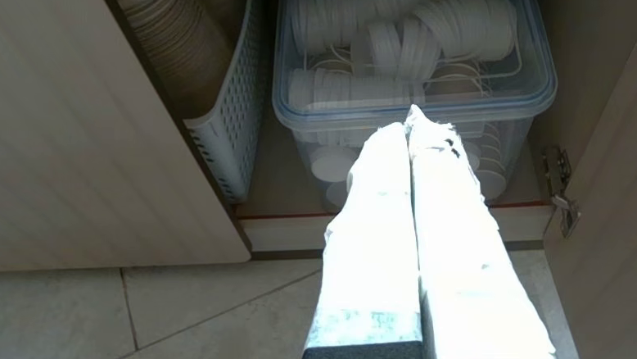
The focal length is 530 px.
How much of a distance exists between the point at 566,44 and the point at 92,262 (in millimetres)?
681

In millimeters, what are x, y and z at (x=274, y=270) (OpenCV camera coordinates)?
(-63, 135, 797)

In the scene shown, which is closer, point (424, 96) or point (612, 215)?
point (612, 215)

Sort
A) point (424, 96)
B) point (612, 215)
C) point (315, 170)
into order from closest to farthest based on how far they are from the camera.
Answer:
point (612, 215) < point (424, 96) < point (315, 170)

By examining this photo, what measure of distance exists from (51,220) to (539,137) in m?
0.62

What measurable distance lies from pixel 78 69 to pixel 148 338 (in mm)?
458

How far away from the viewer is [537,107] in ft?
1.67

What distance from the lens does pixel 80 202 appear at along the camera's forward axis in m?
0.62

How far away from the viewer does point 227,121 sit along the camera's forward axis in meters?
0.65

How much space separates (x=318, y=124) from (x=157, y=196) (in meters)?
0.20

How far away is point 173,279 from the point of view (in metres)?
0.81

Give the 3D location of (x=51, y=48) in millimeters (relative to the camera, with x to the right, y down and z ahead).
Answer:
(-201, -99, 415)

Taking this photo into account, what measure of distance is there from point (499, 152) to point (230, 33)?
14.40 inches

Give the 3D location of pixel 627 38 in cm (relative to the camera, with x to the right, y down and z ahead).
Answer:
(26.0, -11.9, 41.8)

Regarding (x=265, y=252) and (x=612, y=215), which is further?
(x=265, y=252)

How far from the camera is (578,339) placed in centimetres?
60.9

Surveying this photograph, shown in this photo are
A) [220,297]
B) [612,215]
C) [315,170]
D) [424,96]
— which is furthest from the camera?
[220,297]

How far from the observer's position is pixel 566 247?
61.3 centimetres

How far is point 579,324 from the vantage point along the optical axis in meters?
0.60

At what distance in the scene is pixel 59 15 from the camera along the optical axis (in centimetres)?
38.8

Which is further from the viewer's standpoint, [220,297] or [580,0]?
[220,297]

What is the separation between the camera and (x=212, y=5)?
2.156 feet

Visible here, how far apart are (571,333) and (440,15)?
42.1 centimetres
